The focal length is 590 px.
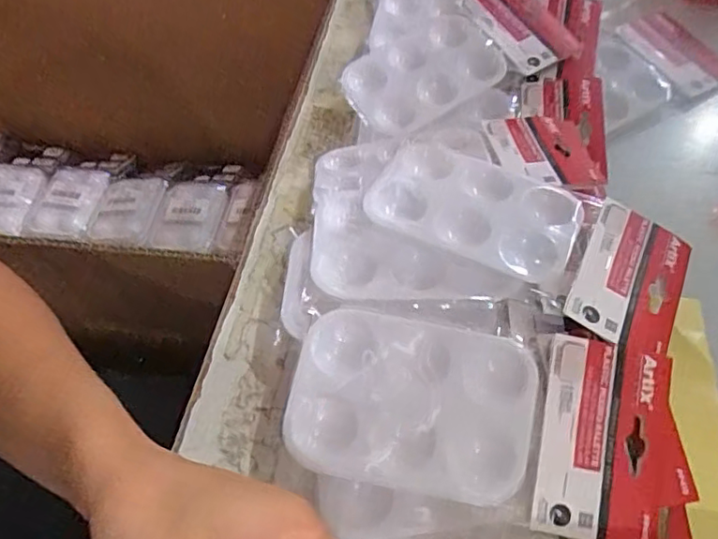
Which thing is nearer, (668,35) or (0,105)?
(668,35)

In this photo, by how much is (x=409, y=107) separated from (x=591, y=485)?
0.315 meters

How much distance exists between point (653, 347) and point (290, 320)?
205mm

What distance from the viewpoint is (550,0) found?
0.532m

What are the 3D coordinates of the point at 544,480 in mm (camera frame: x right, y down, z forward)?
(92, 105, 282)

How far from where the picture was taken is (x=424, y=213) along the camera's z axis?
344mm

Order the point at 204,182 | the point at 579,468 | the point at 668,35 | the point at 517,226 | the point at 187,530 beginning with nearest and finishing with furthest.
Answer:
the point at 187,530, the point at 579,468, the point at 517,226, the point at 668,35, the point at 204,182

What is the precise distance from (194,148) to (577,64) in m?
0.697

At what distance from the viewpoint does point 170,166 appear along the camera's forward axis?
100.6 cm

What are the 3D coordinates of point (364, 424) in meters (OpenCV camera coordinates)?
(0.003, 0.080, 0.301)

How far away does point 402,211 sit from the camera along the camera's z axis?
1.147 feet

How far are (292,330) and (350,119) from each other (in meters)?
0.252

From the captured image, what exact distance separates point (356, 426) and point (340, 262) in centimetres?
9.8

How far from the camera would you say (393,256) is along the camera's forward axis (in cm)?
34.1

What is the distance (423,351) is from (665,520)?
148 millimetres

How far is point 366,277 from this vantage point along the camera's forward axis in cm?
34.0

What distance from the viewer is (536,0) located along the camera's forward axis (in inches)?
20.57

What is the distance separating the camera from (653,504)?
280mm

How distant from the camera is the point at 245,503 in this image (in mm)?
212

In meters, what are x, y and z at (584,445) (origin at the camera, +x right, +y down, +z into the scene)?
(0.114, 0.089, 0.287)

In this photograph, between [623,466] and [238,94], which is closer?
[623,466]

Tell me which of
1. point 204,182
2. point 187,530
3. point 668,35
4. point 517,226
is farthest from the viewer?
point 204,182

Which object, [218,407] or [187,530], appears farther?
[218,407]
